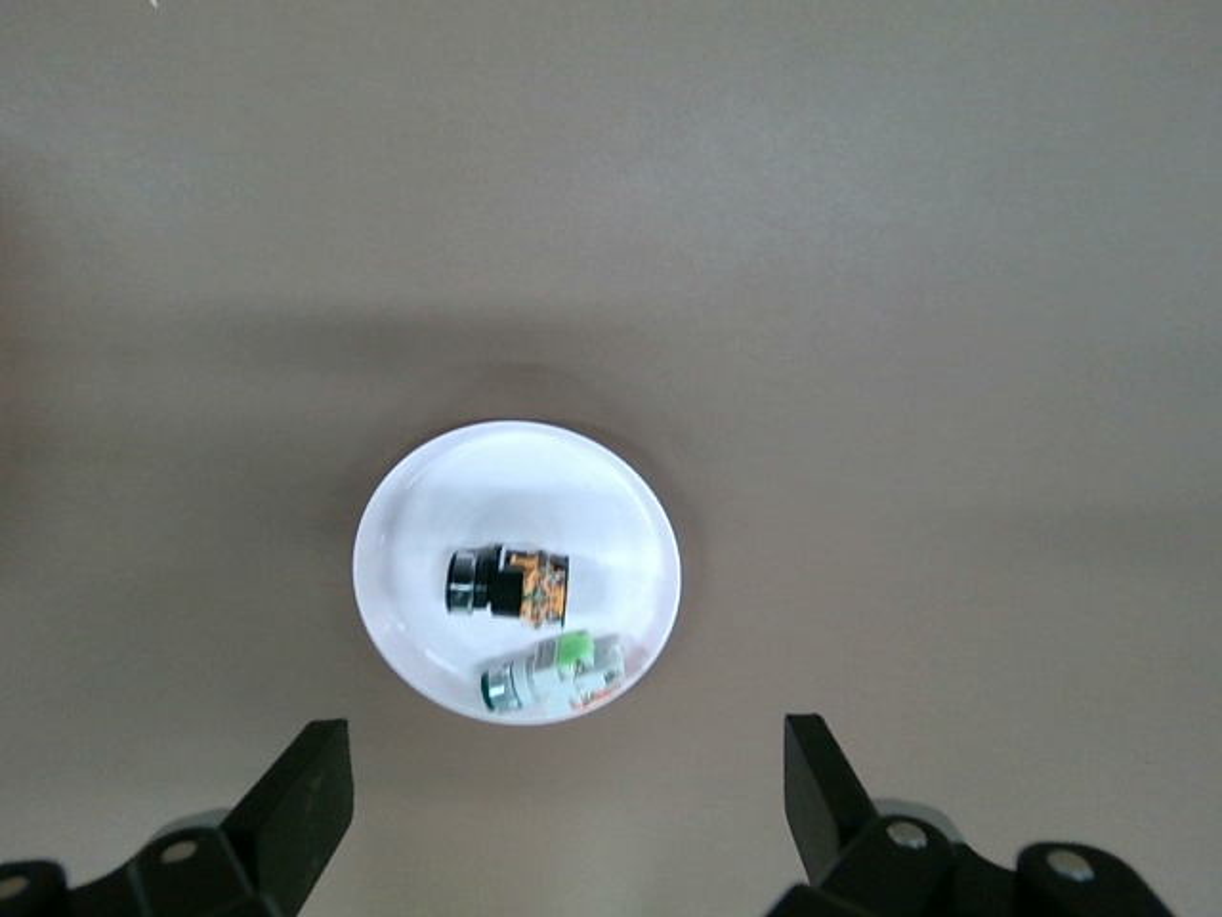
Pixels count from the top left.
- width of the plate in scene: 184 mm.
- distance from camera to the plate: 416 mm.
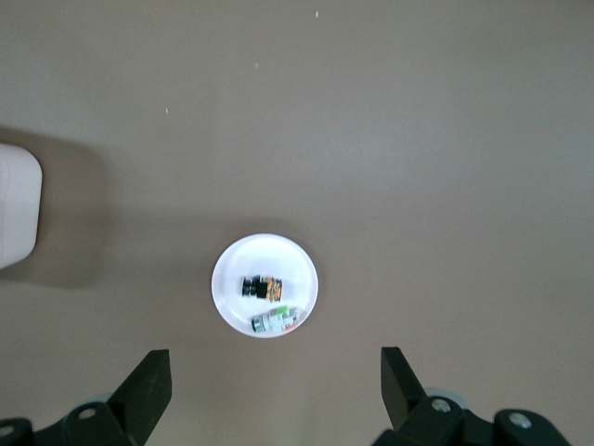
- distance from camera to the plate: 630 mm.
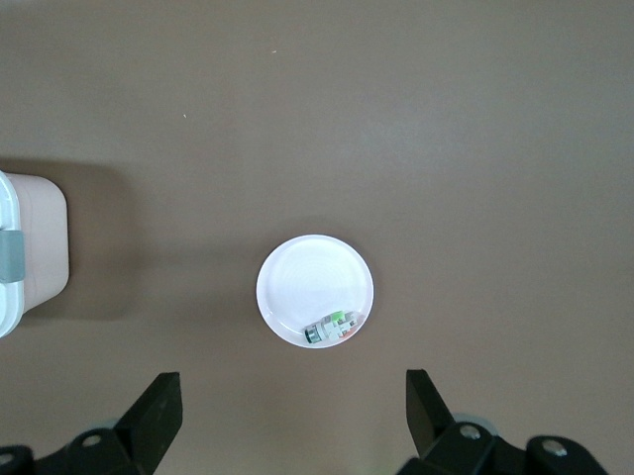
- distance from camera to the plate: 615 mm.
